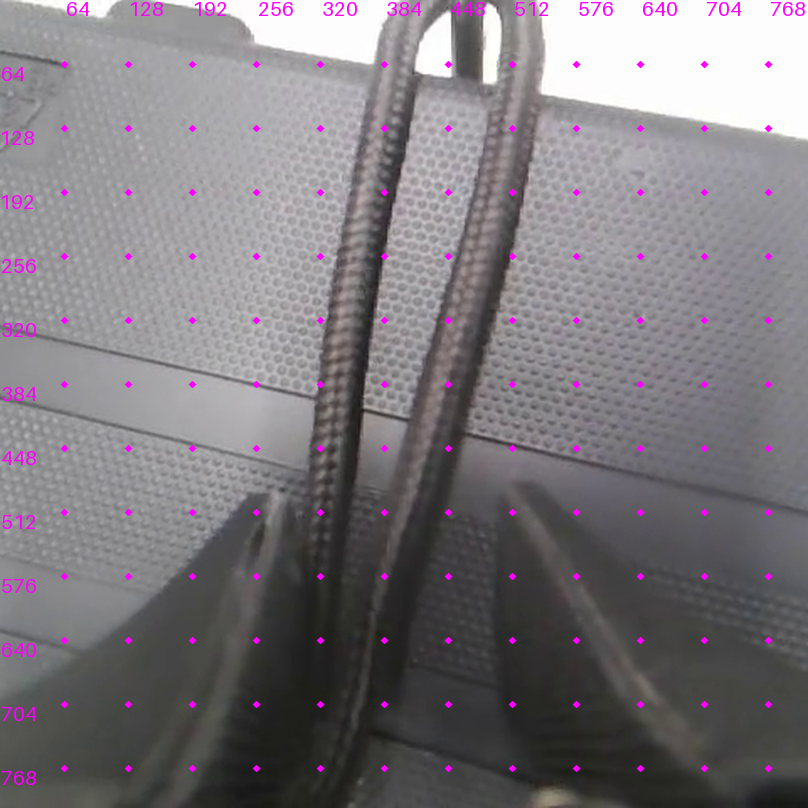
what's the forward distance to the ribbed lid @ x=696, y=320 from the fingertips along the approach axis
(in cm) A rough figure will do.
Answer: The forward offset of the ribbed lid @ x=696, y=320 from the gripper's fingertips along the approach axis is 3 cm.
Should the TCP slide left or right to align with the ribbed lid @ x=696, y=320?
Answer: The ribbed lid @ x=696, y=320 lies to the gripper's right.
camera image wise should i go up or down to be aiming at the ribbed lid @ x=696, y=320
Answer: Aiming the end effector at the ribbed lid @ x=696, y=320 requires, in the camera image, a move up.
